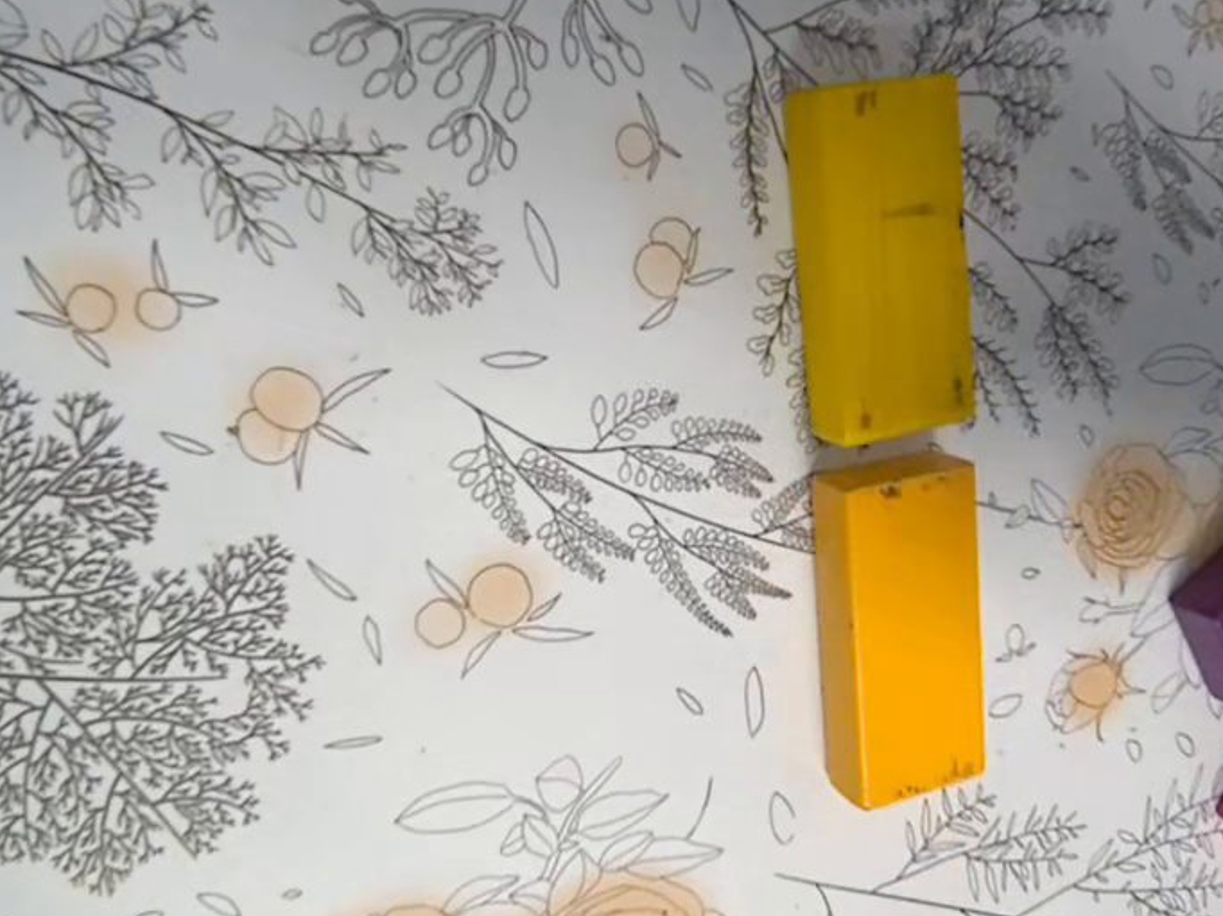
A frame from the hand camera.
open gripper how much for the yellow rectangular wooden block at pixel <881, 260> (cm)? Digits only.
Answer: 3.1
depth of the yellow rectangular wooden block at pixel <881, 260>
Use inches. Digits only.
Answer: 8.4
